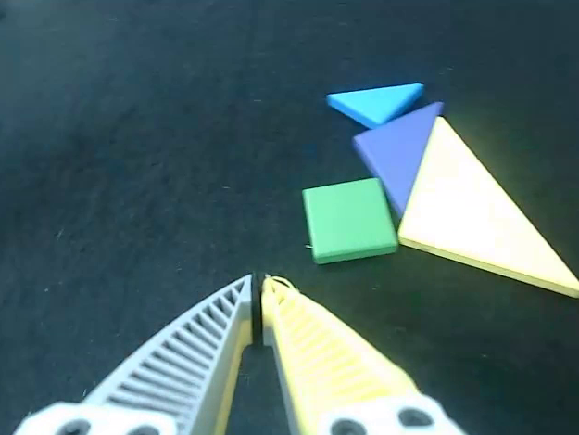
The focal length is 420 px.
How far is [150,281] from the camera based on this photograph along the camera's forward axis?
0.190m

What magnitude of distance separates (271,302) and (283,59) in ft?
0.557

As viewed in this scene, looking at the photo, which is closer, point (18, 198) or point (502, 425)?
point (502, 425)

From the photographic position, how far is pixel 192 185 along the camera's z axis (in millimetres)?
213

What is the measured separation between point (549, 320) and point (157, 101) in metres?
0.223

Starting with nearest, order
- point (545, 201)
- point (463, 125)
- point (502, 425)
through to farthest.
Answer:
point (502, 425), point (545, 201), point (463, 125)

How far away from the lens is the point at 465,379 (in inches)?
5.83

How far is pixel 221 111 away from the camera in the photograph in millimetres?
234

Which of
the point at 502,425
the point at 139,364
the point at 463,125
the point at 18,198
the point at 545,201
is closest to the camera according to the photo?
the point at 139,364

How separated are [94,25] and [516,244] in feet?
0.991

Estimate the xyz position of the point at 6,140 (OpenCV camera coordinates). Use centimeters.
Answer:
(-17.5, -4.7, 25.7)

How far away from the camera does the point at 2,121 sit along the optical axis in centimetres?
26.6

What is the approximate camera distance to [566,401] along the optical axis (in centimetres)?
13.9

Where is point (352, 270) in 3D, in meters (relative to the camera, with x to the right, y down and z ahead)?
(0.026, 0.022, 0.174)

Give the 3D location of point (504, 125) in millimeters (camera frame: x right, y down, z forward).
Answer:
(99, -42, 195)

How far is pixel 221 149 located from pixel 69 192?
8.6 cm

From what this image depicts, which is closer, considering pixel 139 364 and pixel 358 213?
pixel 139 364

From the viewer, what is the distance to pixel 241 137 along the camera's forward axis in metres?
0.222

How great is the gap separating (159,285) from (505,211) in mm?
149

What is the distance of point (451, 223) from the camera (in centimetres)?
16.8

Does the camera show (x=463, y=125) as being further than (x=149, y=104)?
No

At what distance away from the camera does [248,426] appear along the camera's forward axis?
0.154 metres

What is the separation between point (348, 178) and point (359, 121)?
0.107 feet
